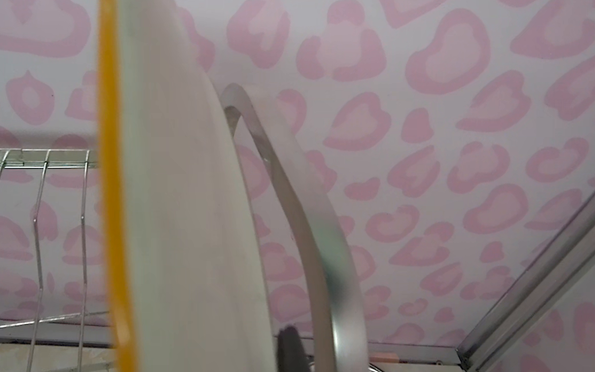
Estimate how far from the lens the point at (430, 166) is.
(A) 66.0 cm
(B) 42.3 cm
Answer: (B) 42.3 cm
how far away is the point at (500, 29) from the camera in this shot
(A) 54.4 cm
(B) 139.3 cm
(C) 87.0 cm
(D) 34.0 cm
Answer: (D) 34.0 cm
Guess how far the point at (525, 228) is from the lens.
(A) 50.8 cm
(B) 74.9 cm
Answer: (A) 50.8 cm
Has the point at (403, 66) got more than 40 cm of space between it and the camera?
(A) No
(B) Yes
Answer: (A) No
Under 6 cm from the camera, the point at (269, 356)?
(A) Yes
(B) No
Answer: (B) No
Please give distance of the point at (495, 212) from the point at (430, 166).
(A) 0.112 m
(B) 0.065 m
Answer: (A) 0.112 m
